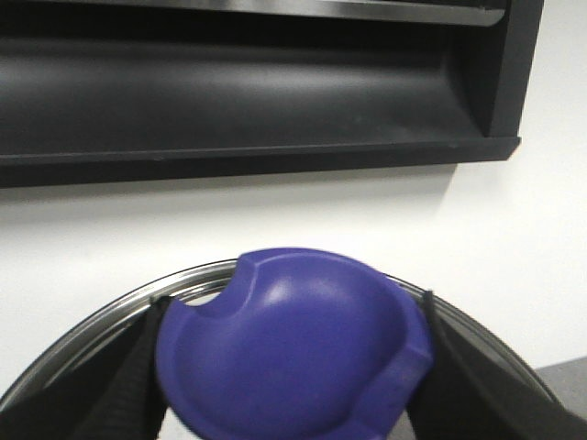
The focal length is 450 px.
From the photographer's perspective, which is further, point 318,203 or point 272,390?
point 318,203

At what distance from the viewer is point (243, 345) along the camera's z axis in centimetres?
10.5

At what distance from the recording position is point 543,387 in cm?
14.3

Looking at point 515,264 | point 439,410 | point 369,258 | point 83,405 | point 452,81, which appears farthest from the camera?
point 515,264

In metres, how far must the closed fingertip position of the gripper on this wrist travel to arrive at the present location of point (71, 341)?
0.077

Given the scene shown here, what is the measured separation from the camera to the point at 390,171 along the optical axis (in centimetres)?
45.3

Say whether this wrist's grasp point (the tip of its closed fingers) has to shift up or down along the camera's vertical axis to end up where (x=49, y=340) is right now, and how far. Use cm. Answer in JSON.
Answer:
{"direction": "down", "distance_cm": 8.4}

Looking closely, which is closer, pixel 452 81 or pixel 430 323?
pixel 430 323

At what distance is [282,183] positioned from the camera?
1.389 feet

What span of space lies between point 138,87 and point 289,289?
27.1cm

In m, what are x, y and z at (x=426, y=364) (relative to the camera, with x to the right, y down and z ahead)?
(0.028, 0.034, 0.094)

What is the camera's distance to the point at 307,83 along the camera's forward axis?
383 mm

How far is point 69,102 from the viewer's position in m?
0.322

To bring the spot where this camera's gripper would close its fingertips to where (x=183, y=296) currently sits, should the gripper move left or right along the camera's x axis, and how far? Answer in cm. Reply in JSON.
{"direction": "left", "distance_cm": 3.9}

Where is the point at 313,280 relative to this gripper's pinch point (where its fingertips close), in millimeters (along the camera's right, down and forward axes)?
(5, -12, 3)

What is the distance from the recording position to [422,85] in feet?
1.369

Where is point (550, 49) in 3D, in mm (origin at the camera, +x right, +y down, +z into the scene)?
(260, -155, 463)

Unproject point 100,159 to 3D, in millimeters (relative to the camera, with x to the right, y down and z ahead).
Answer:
(-130, -28, 307)

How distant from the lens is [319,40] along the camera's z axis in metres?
0.389

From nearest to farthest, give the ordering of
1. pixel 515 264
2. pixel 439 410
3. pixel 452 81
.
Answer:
pixel 439 410 → pixel 452 81 → pixel 515 264

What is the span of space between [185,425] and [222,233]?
1.089 feet

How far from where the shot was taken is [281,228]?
430 mm

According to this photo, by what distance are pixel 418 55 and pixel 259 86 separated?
0.514 ft

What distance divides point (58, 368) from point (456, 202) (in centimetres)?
42.3

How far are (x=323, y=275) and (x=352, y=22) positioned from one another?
12.91 inches

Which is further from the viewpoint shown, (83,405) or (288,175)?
(288,175)

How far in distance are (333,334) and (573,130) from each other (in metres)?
0.500
